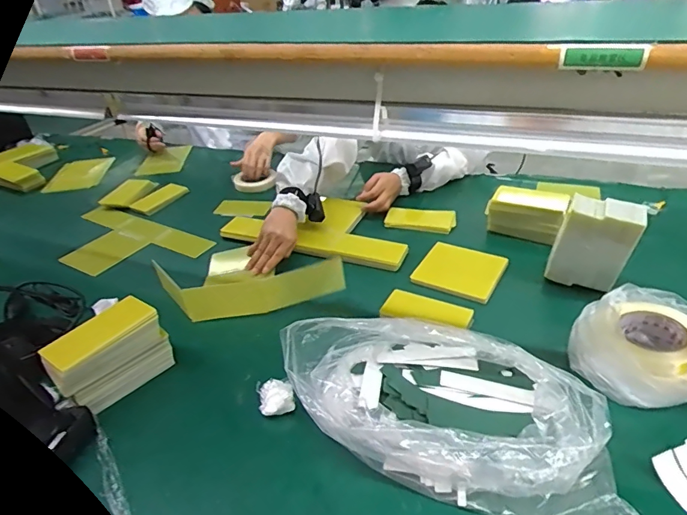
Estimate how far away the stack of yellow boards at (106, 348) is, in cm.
66.8
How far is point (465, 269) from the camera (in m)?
0.85
